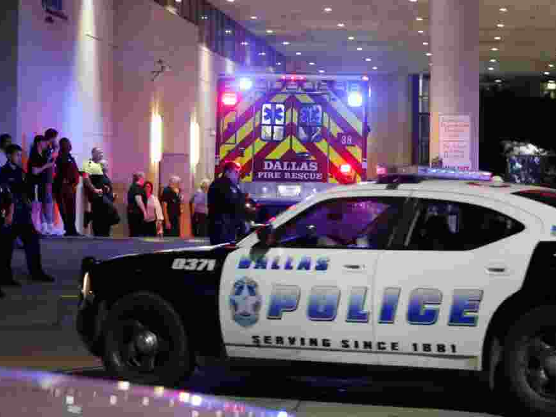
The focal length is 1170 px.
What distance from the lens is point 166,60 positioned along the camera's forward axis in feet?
102

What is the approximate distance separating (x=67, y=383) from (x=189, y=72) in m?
30.8

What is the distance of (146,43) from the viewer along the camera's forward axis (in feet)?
93.6

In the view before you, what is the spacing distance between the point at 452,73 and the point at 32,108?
792 cm

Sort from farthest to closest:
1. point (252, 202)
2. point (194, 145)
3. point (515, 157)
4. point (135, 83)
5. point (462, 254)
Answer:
point (515, 157) → point (194, 145) → point (135, 83) → point (252, 202) → point (462, 254)

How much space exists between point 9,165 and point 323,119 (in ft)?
21.1

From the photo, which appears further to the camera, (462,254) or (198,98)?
(198,98)

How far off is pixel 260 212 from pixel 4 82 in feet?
17.1

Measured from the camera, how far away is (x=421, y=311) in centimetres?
767

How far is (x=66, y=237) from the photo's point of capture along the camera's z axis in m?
19.6

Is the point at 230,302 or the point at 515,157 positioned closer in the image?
the point at 230,302

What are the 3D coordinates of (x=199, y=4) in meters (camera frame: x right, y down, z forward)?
(-2.42, -6.30, 36.09)

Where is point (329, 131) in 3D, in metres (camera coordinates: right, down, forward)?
(0.88, -1.33, 20.05)

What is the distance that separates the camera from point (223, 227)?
1615 centimetres

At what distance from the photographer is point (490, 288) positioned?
24.6 feet

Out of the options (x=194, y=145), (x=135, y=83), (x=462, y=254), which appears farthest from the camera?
(x=194, y=145)

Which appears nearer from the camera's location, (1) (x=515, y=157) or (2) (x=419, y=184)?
(2) (x=419, y=184)

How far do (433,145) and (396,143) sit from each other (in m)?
43.0

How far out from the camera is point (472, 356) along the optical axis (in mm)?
7534

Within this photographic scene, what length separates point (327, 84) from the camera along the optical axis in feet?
65.7

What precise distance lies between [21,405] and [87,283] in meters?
5.78

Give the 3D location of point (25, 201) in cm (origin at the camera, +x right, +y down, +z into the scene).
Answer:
(-337, -10, 1557)

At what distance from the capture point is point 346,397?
870 cm
